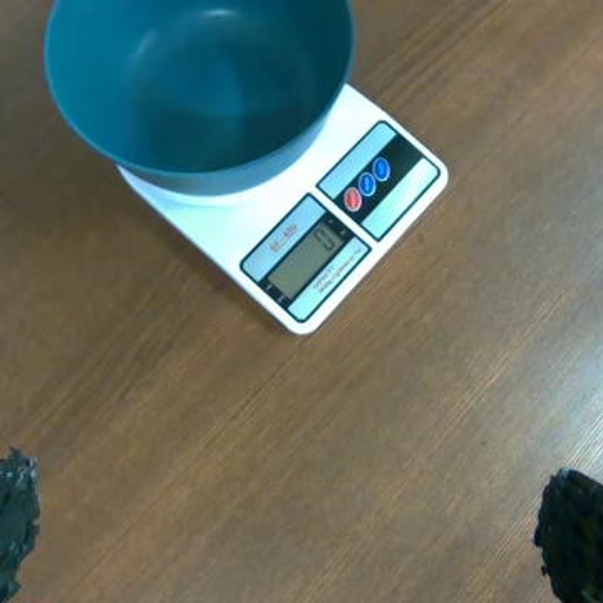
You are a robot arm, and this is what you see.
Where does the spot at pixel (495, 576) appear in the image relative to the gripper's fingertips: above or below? below
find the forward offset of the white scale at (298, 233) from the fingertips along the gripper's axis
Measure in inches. 10.4 in
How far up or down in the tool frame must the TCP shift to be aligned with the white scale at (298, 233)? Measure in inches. down 1.7 in
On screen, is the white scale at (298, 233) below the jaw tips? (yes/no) no
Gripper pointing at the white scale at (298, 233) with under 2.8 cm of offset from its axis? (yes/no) no
